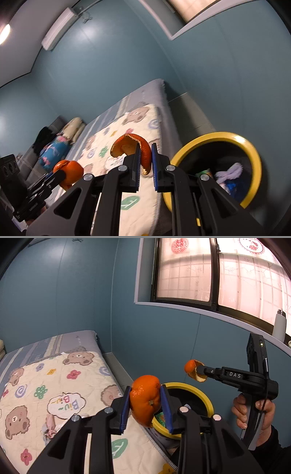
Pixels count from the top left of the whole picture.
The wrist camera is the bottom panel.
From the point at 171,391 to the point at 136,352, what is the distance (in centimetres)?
67.4

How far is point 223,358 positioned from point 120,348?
4.270ft

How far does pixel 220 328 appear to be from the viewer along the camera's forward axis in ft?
1.243

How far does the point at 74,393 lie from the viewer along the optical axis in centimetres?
41.3

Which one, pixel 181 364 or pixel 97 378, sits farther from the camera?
pixel 181 364

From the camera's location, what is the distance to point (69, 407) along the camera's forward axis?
0.347 meters

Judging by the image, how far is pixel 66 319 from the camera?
1.258 m

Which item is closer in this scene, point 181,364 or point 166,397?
point 166,397

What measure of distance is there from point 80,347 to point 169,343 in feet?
2.265

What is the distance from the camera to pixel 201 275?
513 mm

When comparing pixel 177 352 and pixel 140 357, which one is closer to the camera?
pixel 177 352

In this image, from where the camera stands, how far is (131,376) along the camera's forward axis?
1.360m

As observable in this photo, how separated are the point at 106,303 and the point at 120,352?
0.815 metres

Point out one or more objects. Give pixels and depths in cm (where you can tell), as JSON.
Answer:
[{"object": "crumpled pink wrapper", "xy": [50, 425]}, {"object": "white bottle", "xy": [279, 325]}, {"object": "yellow-rimmed trash bin", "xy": [209, 401], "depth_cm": 39.9}, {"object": "bear-print quilt", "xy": [54, 392], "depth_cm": 39.1}]

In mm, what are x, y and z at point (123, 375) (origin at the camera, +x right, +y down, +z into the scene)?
(-288, 190, 1402)

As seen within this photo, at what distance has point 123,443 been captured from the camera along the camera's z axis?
0.264 meters

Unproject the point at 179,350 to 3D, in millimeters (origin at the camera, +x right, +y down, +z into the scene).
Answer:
(195, -60, 618)

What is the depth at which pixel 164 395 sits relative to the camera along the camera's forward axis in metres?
0.100
